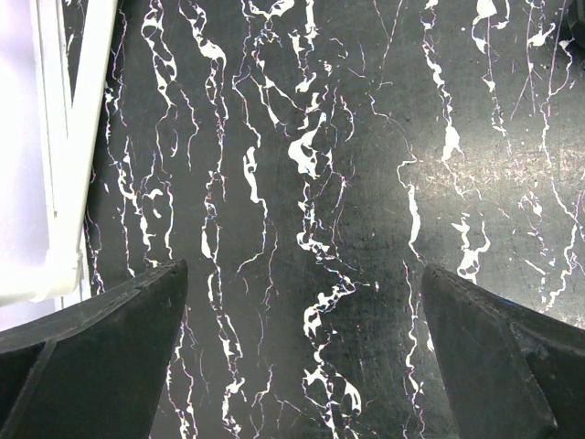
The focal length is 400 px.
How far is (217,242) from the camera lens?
385 mm

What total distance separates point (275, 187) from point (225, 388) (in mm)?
200

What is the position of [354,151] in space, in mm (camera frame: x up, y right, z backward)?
(59, 54, -341)

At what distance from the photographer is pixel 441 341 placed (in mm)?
125

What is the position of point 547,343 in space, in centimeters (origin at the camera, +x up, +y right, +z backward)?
(-2.4, 4.9, -7.3)

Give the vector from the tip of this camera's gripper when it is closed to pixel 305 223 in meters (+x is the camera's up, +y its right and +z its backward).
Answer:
(0.015, 0.008, -0.207)

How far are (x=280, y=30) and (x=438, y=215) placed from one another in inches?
8.60

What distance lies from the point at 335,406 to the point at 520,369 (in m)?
0.302

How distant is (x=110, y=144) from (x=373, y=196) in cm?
28.3

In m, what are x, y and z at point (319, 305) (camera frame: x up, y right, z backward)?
(-0.076, 0.025, -0.352)

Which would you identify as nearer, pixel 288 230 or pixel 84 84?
pixel 288 230

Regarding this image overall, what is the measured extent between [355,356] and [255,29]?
31.1cm

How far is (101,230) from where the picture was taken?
43.0 cm

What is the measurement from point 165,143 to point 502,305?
1.208ft

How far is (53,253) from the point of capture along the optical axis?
418 millimetres

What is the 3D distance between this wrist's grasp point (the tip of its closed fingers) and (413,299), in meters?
0.207

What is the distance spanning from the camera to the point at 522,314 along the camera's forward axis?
91 millimetres

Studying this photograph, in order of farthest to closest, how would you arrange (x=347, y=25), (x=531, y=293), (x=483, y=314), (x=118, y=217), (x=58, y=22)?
(x=58, y=22) → (x=118, y=217) → (x=347, y=25) → (x=531, y=293) → (x=483, y=314)

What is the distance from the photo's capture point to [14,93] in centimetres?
47.8

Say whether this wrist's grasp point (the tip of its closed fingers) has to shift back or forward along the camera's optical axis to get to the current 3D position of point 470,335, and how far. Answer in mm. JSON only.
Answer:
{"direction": "back", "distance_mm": 46}

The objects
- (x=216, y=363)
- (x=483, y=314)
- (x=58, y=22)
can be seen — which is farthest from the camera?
(x=58, y=22)

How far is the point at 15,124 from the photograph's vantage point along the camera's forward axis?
1.551ft

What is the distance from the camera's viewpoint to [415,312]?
0.325m

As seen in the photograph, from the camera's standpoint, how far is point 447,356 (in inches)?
4.73

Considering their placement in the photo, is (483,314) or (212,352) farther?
(212,352)

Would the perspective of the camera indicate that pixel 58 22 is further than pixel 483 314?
Yes

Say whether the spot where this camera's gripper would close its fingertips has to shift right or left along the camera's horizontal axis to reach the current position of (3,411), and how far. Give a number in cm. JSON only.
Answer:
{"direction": "left", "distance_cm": 4.9}
